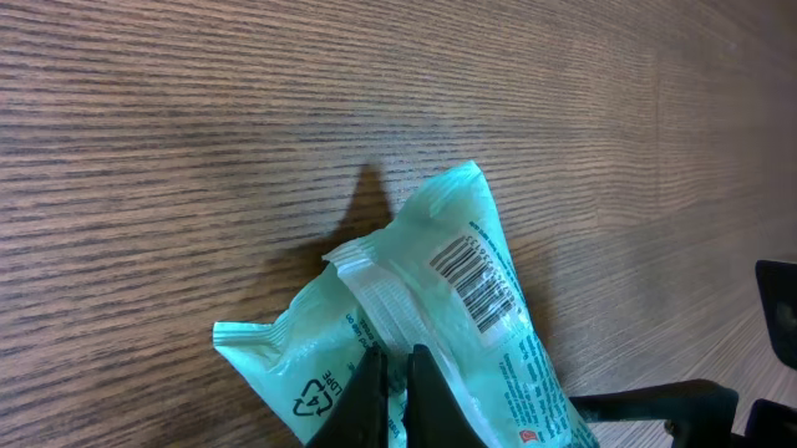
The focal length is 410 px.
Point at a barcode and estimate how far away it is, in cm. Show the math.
Pixel: (461, 263)
Edge pixels: (449, 245), (502, 316)
Size in pixels = sqrt((502 - 449)^2 + (316 - 245)^2) = 89 px
Real size ≈ 2.3 cm
Depth = focal length * real size / size in pixels = 410 * 2.3 / 89 = 10.6 cm
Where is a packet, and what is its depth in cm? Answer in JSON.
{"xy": [425, 286], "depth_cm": 10.1}
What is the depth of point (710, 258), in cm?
31.1
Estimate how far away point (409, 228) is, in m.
0.109
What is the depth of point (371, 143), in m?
0.126
